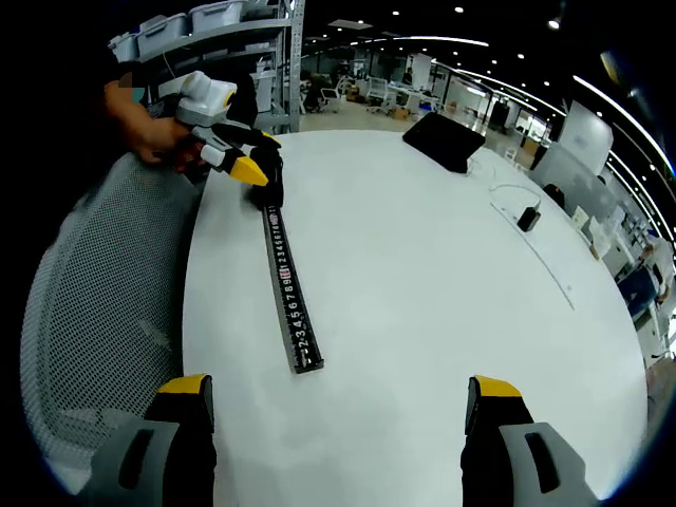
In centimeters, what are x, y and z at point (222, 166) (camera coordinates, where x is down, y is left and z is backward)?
(-13.1, 15.2, -23.8)

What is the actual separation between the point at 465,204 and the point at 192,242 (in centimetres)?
47.3

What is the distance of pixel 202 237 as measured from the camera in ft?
0.885

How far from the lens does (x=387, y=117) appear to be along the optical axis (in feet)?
10.557

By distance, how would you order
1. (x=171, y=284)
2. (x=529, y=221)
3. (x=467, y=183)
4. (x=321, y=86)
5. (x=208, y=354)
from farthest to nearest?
(x=321, y=86) → (x=467, y=183) → (x=529, y=221) → (x=171, y=284) → (x=208, y=354)

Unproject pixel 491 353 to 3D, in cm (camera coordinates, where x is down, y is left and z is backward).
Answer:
(9.7, -17.1, -19.7)

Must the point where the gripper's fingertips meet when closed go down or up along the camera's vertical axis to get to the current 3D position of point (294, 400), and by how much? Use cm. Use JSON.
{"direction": "down", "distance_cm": 5.1}

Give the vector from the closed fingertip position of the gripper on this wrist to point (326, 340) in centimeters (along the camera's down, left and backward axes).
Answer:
(0.6, 1.6, -7.5)

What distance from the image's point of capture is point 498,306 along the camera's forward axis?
23.6 cm

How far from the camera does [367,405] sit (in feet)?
0.541

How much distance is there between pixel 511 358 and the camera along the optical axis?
19.1 cm

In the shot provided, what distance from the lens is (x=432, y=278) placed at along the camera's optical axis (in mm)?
257

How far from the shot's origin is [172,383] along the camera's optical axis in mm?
80

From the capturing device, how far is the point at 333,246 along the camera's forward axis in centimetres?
27.5

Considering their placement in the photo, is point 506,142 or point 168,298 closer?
point 168,298

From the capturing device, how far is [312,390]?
0.558 feet

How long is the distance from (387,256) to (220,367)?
8.82 inches

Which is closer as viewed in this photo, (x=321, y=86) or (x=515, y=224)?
(x=515, y=224)

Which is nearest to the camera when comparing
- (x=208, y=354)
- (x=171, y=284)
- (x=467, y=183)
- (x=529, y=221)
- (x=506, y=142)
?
(x=208, y=354)

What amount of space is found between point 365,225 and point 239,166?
0.189 metres

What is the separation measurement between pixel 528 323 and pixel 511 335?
4.8cm

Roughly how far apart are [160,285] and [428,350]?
318 mm

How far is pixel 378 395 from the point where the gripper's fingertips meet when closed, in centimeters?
7.4

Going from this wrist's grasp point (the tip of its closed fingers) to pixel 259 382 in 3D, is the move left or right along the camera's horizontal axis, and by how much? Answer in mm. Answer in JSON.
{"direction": "left", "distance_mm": 75}

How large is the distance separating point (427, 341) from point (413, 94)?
4.613m

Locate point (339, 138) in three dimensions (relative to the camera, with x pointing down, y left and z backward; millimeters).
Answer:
(-342, 2, -524)

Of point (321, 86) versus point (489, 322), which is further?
point (321, 86)
